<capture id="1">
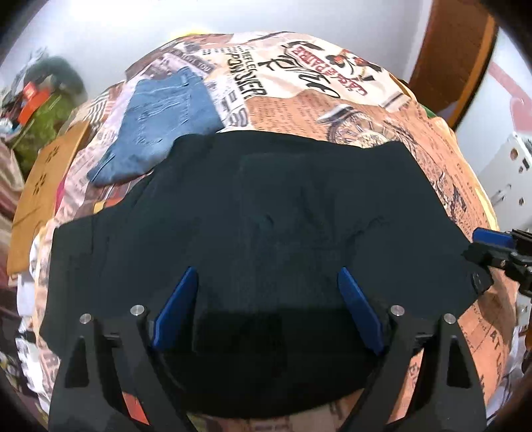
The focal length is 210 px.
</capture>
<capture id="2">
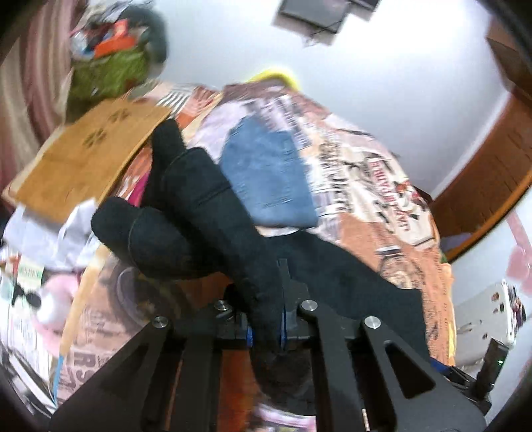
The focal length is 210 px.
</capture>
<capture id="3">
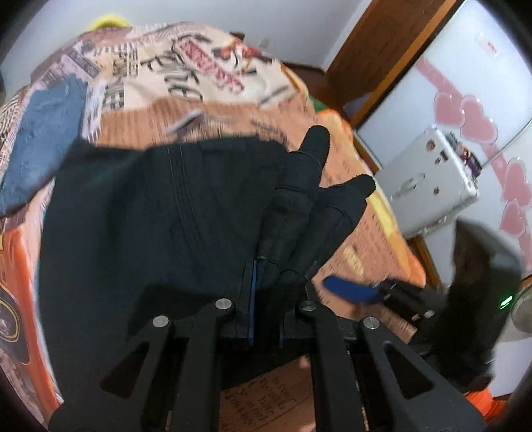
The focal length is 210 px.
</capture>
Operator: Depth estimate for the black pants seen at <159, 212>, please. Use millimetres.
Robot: 150mm
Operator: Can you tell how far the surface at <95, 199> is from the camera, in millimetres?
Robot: 117mm
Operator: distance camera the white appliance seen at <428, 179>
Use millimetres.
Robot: 658mm
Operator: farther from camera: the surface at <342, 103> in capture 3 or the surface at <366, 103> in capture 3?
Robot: the surface at <342, 103> in capture 3
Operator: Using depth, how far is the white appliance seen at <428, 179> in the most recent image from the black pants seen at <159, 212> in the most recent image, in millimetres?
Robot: 936mm
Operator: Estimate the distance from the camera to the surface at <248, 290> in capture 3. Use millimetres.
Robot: 88mm
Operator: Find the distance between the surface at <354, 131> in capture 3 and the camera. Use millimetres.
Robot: 1247mm
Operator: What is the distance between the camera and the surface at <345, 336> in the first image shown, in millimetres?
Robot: 103mm
